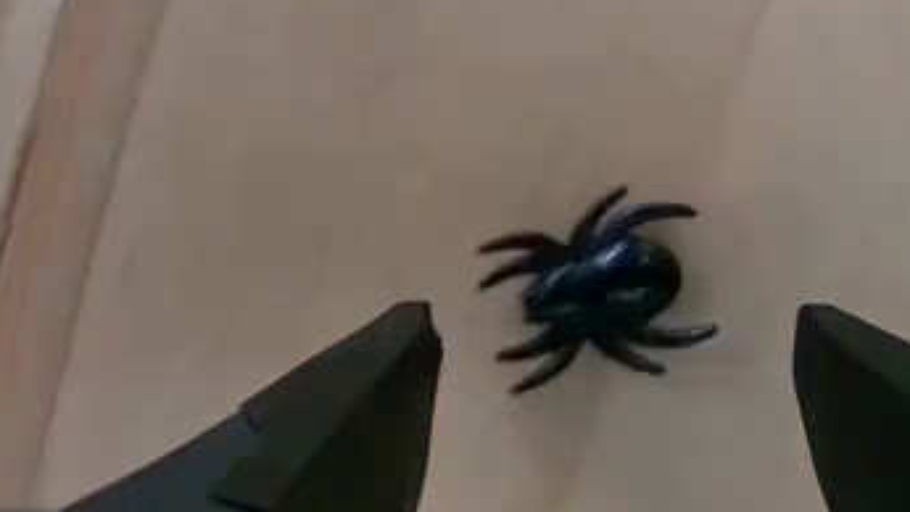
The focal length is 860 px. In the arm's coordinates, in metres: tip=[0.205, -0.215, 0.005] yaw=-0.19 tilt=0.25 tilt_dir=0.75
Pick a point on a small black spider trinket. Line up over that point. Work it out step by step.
Small black spider trinket: pixel (597, 286)
Spot straight below the gripper: (602, 314)
Offset right in the image: about -0.001 m
Offset up in the image: about 0.004 m
Image right, in the arm's axes = (cos(yaw), sin(yaw)) = (cos(-0.19), sin(-0.19)) = (0.982, -0.189)
Image up, in the arm's axes = (-sin(yaw), cos(yaw)) = (0.189, 0.982)
Move = offset right * image right + offset up * image up = -0.001 * (0.982, -0.189) + 0.004 * (0.189, 0.982) = (0.000, 0.004) m
New position = tip + move = (0.205, -0.215) + (0.000, 0.004) = (0.205, -0.211) m
Length of the move = sqrt(0.000^2 + 0.004^2) = 0.004 m
Lined up to begin with (within 0.02 m)? 0.004 < 0.02, so yes
